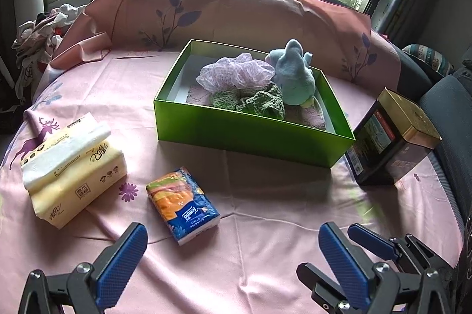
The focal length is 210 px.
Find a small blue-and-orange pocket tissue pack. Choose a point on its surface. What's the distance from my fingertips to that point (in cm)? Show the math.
Where the fingertips would meet: at (234, 219), depth ~ 13.1 cm
Small blue-and-orange pocket tissue pack: at (183, 205), depth ~ 20.0 cm
Forward = object depth - fingertip depth = 20.0 - 13.1 = 6.9 cm
Right of the fingertips ~ -5.3 cm
Down from the fingertips ~ 0.5 cm
Straight-line distance = sqrt(forward**2 + right**2 + down**2) = sqrt(6.9**2 + (-5.3)**2 + 0.5**2) = 8.7 cm
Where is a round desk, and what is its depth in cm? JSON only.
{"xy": [268, 281], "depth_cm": 19.2}
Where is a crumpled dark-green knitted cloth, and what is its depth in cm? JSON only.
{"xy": [258, 101], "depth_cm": 25.0}
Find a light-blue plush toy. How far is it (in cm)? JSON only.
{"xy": [296, 74], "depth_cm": 28.1}
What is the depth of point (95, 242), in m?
0.17
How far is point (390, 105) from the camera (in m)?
0.23
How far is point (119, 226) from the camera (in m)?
0.19
